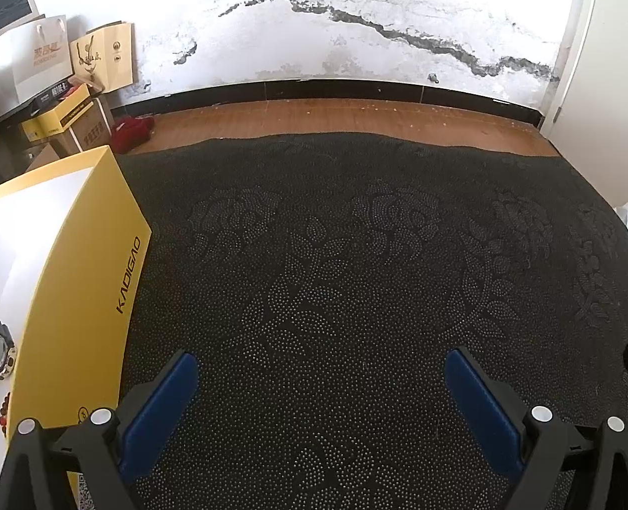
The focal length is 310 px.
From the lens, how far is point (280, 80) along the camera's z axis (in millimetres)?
1307

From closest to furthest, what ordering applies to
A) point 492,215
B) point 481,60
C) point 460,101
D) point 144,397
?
point 144,397 → point 492,215 → point 481,60 → point 460,101

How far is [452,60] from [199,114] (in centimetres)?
129.8

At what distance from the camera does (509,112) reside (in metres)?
1.372

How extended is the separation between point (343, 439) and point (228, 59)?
1530mm

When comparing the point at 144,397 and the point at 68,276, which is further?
the point at 68,276

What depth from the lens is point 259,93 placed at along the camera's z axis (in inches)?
53.44

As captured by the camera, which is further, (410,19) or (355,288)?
(410,19)

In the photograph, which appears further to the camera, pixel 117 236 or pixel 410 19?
pixel 410 19

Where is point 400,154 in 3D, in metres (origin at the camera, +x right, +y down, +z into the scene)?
(0.106, -0.125, 0.356)

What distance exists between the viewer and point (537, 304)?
0.755 ft

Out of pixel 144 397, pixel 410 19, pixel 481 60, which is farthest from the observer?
pixel 481 60

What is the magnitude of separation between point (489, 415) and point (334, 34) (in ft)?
4.924

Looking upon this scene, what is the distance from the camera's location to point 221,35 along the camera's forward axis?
109.8cm

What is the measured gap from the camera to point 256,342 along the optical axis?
0.216 meters

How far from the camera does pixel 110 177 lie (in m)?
0.197

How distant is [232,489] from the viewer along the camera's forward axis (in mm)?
150

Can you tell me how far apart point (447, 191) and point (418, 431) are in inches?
9.94

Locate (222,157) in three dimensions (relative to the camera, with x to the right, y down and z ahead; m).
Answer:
(-0.113, -0.120, 0.353)

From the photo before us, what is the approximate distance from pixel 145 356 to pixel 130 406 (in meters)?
0.159

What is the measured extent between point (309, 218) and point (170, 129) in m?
1.326

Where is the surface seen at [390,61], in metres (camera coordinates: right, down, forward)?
(0.363, -0.941, 1.236)

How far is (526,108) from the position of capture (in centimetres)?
133.1
